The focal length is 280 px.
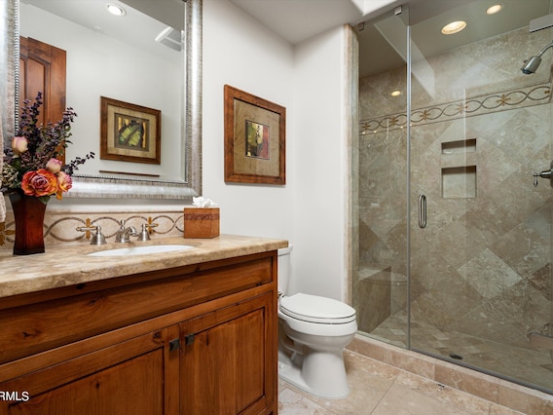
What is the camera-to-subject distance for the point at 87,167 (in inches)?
46.7

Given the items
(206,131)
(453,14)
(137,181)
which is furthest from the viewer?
(453,14)

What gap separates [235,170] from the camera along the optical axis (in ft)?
5.89

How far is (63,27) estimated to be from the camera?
113 cm

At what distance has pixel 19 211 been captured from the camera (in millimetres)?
913

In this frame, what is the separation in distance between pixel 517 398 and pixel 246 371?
142 centimetres

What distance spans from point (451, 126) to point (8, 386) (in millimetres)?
2717

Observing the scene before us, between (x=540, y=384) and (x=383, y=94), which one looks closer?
(x=540, y=384)

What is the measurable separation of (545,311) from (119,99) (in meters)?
2.69

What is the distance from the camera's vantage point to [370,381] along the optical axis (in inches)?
66.3

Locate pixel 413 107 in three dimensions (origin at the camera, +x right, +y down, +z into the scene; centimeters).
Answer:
(103, -75, 216)

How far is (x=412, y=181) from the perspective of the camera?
2.14m

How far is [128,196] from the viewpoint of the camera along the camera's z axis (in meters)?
1.29

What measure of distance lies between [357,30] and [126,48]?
5.28 feet

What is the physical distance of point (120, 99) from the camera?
4.23 ft

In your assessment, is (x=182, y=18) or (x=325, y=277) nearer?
(x=182, y=18)

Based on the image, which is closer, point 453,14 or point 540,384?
point 540,384

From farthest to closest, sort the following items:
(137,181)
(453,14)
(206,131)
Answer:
(453,14)
(206,131)
(137,181)

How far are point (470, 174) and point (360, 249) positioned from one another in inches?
41.4

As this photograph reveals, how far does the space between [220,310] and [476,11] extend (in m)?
2.45

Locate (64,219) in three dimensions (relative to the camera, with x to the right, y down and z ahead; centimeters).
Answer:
(-84, 5, 111)

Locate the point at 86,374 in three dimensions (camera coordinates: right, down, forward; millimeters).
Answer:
(-470, 412, 690)

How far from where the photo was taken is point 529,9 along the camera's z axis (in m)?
1.73
